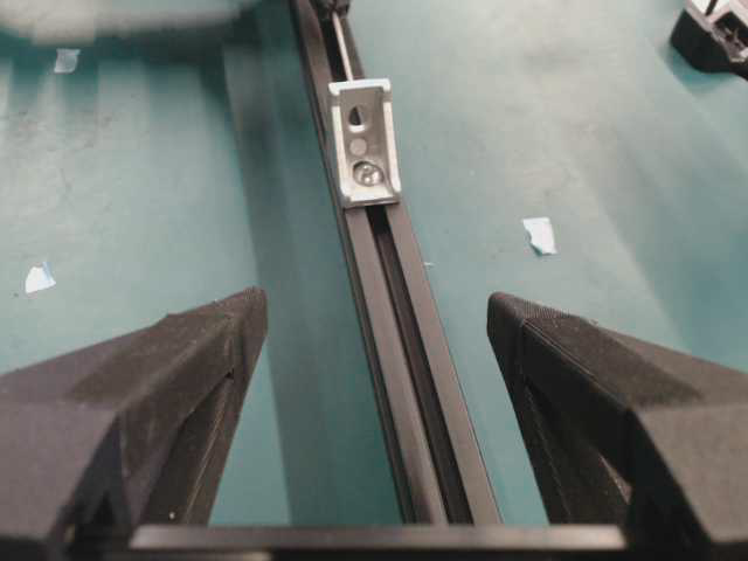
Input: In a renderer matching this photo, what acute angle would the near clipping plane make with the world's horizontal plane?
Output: 39 deg
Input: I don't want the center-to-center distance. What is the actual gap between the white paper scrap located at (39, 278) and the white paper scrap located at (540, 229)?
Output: 6.6 in
